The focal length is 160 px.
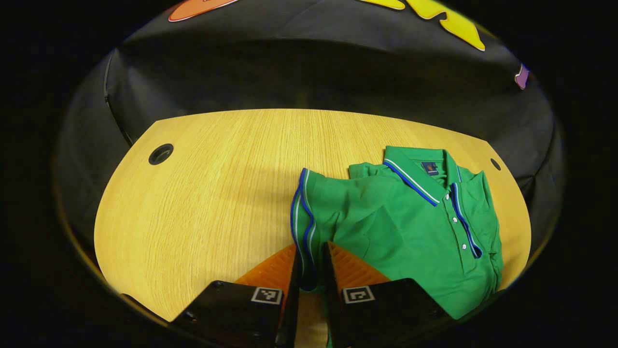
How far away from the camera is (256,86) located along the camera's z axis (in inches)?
8.85

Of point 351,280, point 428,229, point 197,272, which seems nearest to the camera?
point 351,280

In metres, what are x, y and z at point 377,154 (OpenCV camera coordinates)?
(0.105, -0.038, 0.218)

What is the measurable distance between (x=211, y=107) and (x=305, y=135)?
0.720 feet

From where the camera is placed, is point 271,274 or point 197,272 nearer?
point 271,274

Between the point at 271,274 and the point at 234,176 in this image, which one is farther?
the point at 234,176

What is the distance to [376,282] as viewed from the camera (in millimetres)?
70

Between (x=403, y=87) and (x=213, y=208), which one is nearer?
(x=213, y=208)

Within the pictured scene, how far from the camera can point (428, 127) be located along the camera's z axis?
291mm

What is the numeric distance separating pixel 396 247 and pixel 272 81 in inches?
13.16

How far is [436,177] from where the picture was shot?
0.192 m

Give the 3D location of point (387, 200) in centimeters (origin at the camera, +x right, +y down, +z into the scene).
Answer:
(9.4, 3.2, 16.5)

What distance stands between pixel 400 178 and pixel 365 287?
0.572 ft

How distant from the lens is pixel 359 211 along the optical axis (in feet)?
0.511

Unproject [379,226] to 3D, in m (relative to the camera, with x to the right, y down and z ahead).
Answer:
(0.078, 0.064, 0.151)

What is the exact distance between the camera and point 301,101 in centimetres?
25.9

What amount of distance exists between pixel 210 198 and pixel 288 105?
0.740 ft

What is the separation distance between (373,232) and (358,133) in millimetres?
180

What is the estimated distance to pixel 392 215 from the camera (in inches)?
6.24

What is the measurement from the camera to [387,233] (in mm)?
147

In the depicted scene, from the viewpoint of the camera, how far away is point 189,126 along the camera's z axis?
9.14 inches

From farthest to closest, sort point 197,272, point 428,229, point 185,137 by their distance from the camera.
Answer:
point 185,137, point 428,229, point 197,272

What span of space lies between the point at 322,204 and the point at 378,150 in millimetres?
140
